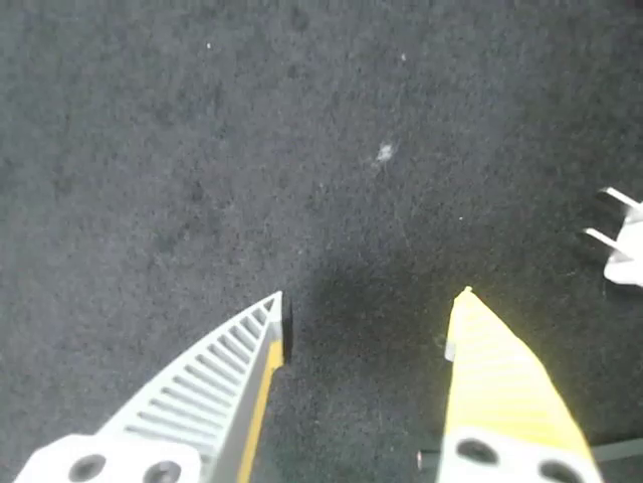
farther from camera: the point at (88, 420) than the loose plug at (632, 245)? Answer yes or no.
yes
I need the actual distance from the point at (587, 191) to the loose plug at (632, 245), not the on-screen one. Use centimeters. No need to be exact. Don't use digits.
two centimetres
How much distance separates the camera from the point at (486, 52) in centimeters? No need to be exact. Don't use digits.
thirteen centimetres
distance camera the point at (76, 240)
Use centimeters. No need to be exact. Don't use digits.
fourteen centimetres
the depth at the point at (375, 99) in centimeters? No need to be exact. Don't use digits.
thirteen centimetres
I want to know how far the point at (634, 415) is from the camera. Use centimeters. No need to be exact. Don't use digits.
thirteen centimetres
